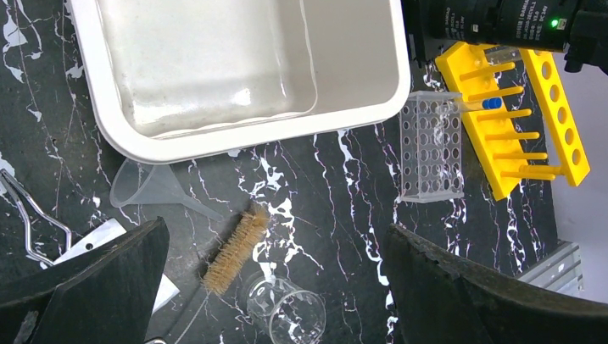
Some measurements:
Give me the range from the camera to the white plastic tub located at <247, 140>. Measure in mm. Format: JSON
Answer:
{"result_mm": 216}
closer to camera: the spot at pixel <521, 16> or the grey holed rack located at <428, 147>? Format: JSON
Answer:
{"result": "spot at pixel <521, 16>"}
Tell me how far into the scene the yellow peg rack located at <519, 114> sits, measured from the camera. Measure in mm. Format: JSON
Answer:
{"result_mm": 479}
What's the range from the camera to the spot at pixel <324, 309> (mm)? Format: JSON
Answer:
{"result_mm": 418}
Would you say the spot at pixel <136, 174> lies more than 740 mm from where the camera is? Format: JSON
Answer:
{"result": false}
